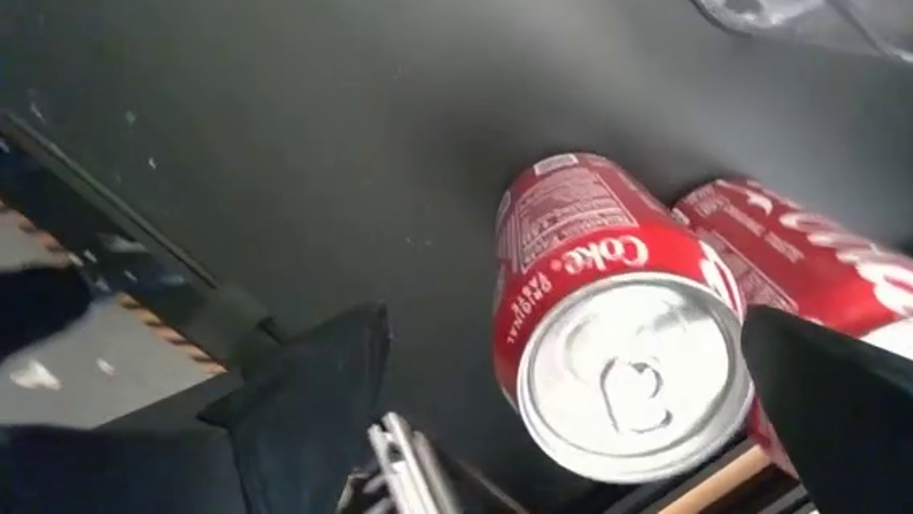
The separation between the fingertips and the can @ (623, 379) measures 2.5 cm.
